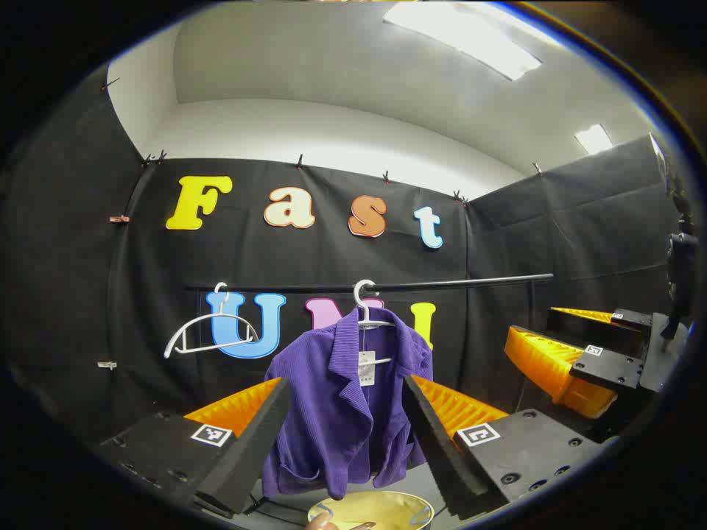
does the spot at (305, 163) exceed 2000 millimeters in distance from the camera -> No
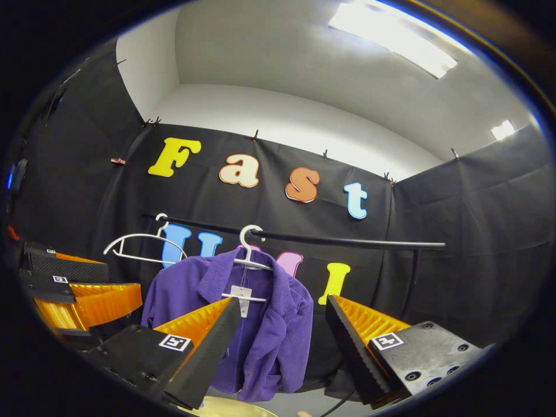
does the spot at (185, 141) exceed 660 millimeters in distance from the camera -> Yes
